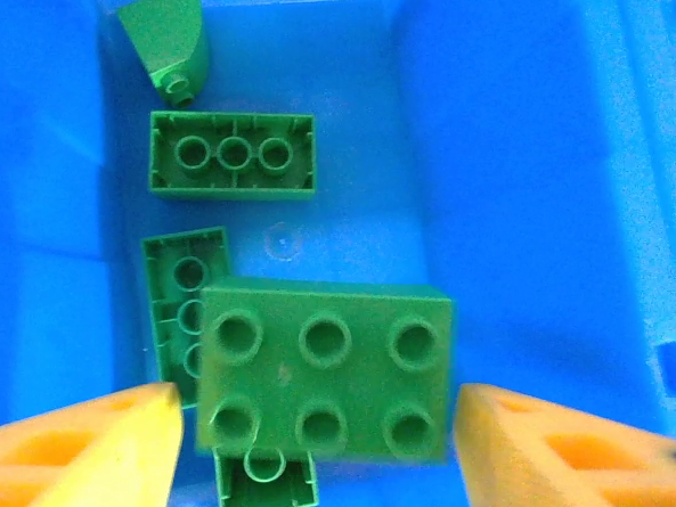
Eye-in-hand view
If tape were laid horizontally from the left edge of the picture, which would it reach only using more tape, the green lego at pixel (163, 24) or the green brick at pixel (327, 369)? The green brick
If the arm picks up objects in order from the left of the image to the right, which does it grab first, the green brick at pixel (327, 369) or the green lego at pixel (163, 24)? The green lego
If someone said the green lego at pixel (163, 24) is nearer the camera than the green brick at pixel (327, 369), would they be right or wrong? Wrong
